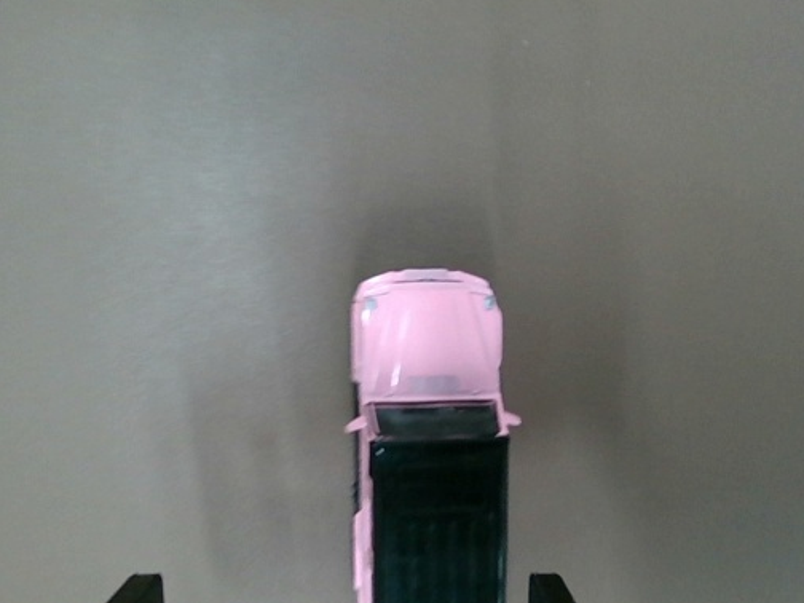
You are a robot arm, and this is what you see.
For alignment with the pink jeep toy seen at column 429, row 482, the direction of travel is right.
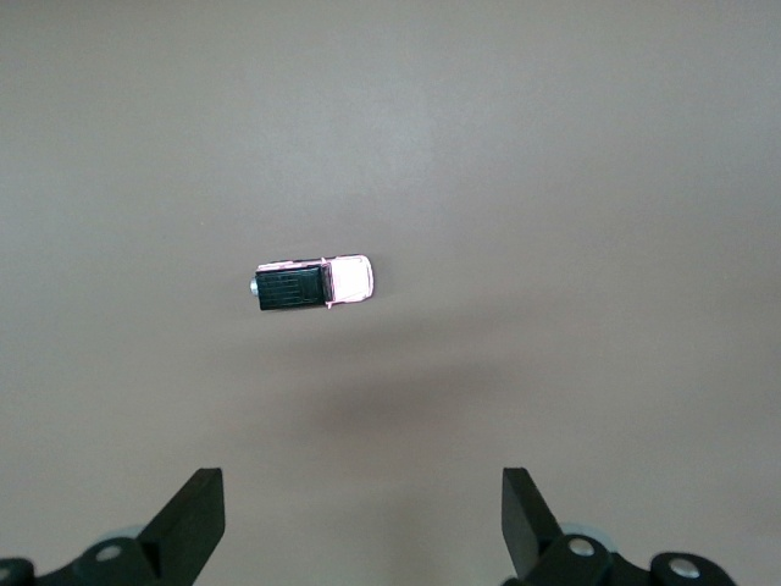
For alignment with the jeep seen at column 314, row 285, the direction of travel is left.
